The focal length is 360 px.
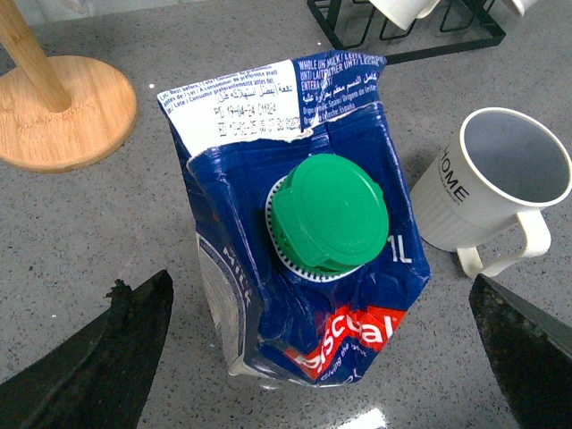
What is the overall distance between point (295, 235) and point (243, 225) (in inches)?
0.52

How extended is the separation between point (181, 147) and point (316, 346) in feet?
0.21

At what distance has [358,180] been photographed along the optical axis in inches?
3.73

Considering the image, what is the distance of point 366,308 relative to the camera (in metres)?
0.11

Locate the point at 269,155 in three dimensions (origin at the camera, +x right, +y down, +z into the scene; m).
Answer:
(-0.004, -0.017, 0.093)

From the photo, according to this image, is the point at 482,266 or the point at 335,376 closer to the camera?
the point at 335,376

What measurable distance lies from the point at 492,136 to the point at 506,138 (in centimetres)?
1.0

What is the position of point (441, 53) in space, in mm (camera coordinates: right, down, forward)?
(193, -206, 438)

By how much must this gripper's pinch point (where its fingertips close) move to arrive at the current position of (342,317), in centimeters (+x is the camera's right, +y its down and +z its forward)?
(1.0, 1.0, 1.4)

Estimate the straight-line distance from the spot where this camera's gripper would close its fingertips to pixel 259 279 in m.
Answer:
0.02

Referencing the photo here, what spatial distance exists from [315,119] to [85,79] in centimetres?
32.9

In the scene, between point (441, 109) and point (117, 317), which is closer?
point (117, 317)

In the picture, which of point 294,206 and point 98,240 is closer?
point 294,206

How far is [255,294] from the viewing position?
0.09 metres

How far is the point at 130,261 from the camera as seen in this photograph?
277 mm

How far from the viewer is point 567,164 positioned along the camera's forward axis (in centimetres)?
24.3

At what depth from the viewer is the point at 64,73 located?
0.34 meters

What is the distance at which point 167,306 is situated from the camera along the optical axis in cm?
9.9

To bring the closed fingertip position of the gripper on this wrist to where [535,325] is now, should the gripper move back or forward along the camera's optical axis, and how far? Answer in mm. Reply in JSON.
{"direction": "back", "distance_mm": 25}

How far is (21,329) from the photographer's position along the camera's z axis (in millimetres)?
246

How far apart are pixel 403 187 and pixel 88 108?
12.74 inches

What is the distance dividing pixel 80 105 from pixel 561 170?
394mm

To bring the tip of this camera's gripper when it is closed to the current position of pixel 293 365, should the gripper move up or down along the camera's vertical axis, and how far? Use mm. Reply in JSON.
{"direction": "down", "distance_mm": 26}

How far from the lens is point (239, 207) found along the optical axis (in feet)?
0.28

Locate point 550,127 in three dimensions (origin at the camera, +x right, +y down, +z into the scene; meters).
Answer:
(0.303, -0.105, 0.403)

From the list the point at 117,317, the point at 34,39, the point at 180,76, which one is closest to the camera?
the point at 117,317

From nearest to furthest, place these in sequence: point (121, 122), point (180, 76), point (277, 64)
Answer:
point (277, 64), point (121, 122), point (180, 76)
